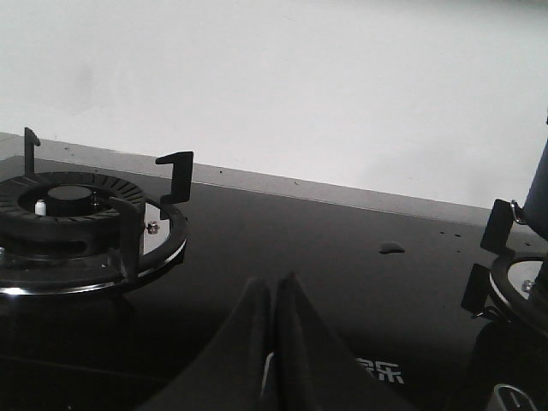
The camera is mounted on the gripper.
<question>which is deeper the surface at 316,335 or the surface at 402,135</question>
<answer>the surface at 402,135</answer>
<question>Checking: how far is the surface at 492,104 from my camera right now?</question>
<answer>about 546 millimetres</answer>
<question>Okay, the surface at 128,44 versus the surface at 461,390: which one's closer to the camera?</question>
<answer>the surface at 461,390</answer>
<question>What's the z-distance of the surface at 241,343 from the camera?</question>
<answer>about 79 millimetres</answer>
